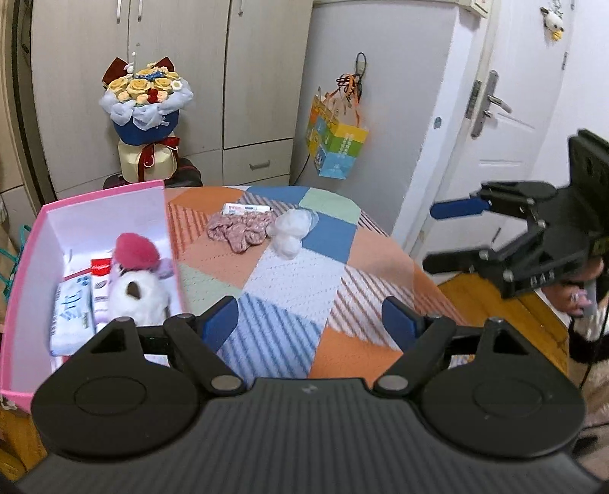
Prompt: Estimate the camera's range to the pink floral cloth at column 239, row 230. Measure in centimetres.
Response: It's about 43.2 centimetres away.

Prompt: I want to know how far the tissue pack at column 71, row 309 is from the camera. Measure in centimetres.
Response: 25.6 centimetres, roughly.

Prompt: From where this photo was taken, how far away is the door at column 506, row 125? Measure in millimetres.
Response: It's roughly 786 millimetres from the lens.

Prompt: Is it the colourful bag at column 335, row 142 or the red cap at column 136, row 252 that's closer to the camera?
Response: I'd say the red cap.

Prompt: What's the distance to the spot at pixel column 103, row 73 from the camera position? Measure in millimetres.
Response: 621 millimetres or so.

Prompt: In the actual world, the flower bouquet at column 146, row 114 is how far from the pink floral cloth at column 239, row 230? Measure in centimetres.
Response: roughly 43.8 centimetres

